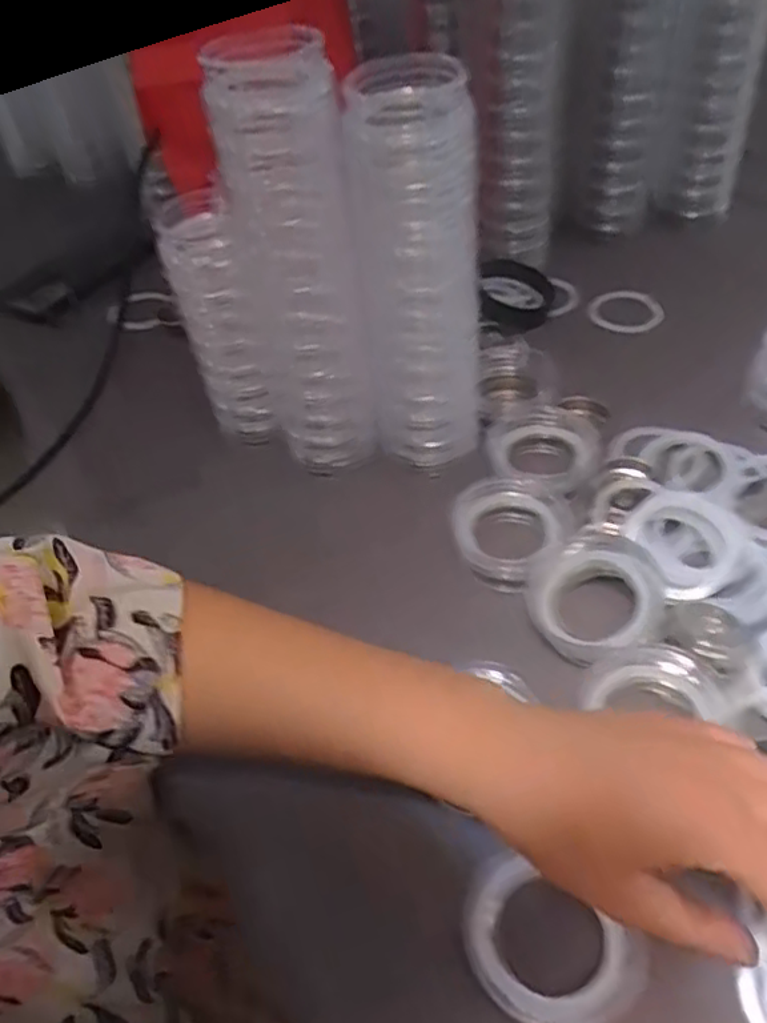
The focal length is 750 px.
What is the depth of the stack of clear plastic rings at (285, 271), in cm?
44.1
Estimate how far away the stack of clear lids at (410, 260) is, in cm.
44.8
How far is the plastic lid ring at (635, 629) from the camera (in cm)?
40.1
